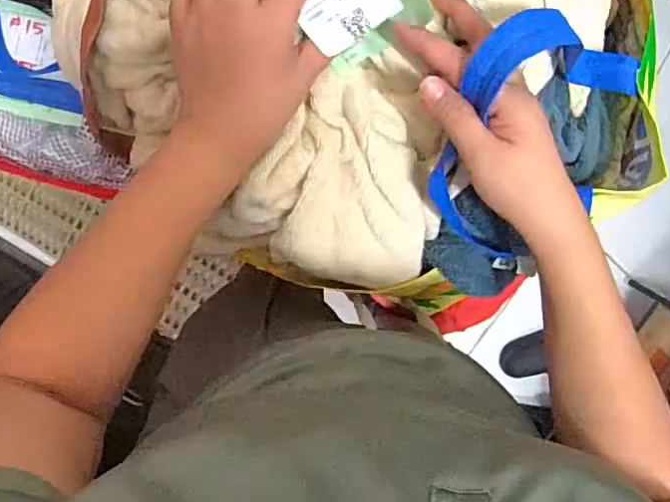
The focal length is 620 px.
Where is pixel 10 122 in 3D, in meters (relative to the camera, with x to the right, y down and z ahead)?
(-0.293, -0.131, 0.506)

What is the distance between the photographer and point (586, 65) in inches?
16.32

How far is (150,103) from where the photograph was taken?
1.303ft

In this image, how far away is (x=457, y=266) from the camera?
0.433 meters

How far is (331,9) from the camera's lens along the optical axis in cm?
34.7

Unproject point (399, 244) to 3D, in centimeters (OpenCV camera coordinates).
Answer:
(4.5, -0.5, 43.2)

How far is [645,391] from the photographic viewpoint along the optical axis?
0.317 m

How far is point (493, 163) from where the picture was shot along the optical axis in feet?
1.056

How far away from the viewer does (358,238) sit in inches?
16.79

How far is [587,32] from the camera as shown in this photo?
41.8cm

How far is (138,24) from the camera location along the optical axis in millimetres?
362

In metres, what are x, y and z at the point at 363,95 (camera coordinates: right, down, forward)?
(0.020, -0.100, 0.386)
